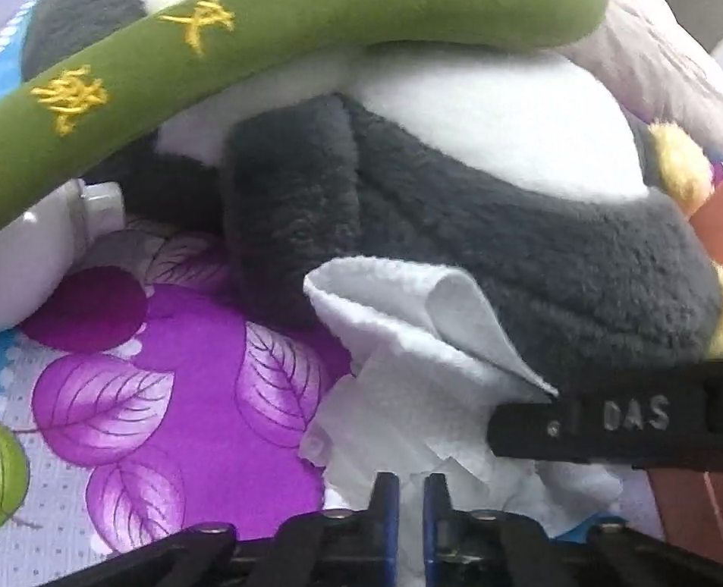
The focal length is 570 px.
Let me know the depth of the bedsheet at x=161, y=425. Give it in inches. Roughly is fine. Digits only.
6

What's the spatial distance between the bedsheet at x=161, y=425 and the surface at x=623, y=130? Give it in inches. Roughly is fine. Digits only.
8

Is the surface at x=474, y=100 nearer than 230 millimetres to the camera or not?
yes

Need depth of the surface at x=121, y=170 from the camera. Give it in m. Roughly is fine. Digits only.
0.17

